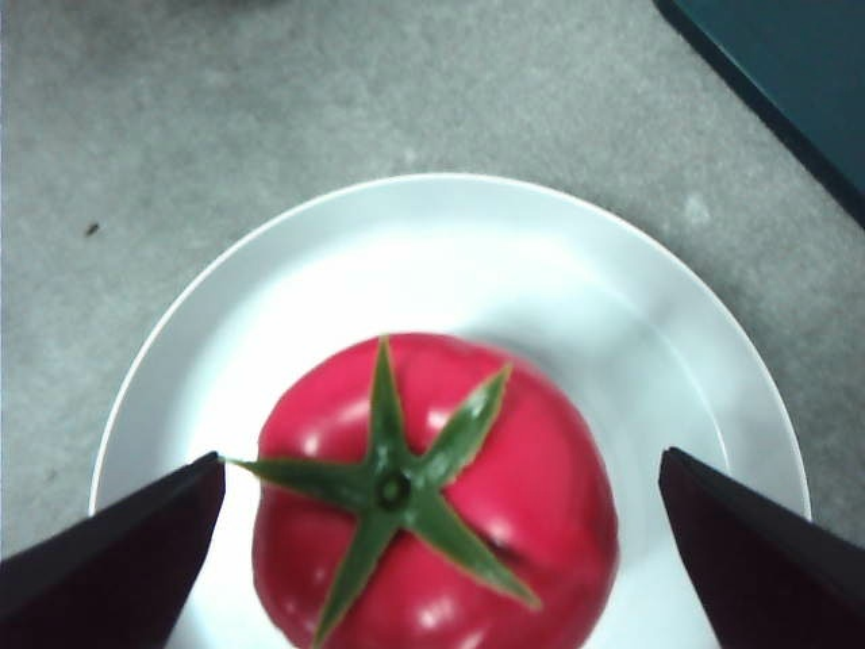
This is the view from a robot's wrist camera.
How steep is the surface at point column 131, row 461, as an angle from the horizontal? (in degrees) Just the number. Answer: 42
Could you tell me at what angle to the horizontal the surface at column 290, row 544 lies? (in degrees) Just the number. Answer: 18
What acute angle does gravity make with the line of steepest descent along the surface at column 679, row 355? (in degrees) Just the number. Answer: 60
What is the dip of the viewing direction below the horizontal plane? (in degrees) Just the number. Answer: 80
